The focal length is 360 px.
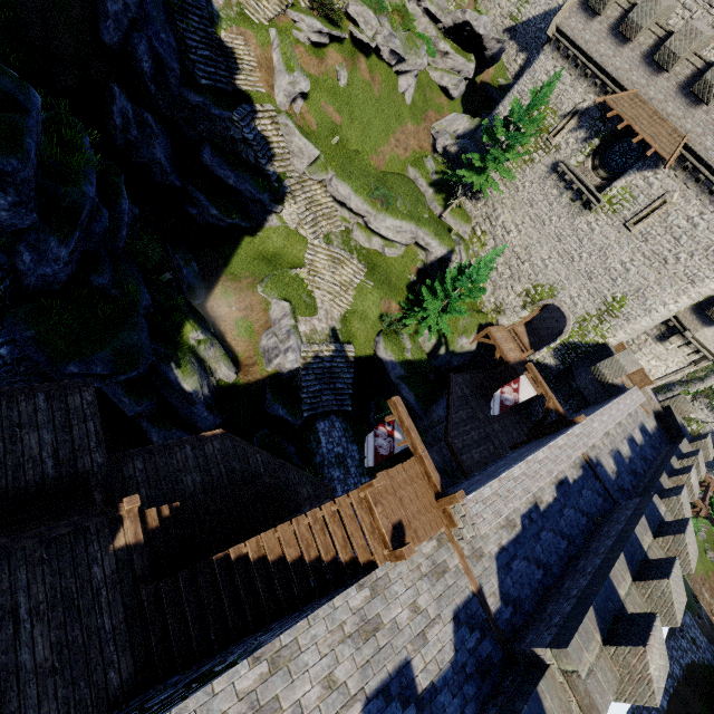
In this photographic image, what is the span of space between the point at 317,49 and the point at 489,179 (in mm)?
14356

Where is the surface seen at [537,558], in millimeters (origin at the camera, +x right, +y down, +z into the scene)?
(5761, 6438, 11414)

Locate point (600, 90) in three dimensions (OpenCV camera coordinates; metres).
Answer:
(15.64, -17.07, 22.91)

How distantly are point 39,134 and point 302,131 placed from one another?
15.4m

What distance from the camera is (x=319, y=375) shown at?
2119cm

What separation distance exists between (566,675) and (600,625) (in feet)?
5.60

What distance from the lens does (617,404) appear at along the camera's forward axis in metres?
19.3

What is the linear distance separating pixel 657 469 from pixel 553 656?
50.4 feet

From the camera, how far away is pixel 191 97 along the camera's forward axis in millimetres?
18047

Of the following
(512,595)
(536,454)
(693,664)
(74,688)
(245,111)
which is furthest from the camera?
(693,664)

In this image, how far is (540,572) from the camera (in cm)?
1114

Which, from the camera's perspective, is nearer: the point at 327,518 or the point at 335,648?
the point at 335,648

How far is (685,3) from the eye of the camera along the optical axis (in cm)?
2347

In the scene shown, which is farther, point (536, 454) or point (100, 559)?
point (536, 454)

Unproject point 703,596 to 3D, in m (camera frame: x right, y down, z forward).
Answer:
(33.60, 23.21, 34.62)

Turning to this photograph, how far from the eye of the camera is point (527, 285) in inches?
1080

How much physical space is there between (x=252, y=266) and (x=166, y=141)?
7.45m

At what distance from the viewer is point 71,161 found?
10.7 m

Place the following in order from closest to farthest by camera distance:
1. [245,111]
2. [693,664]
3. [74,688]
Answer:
[74,688] → [245,111] → [693,664]

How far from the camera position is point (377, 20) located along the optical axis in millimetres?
23797

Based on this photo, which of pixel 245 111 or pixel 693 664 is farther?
pixel 693 664

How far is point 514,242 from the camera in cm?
2758

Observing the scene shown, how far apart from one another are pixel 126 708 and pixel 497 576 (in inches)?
354
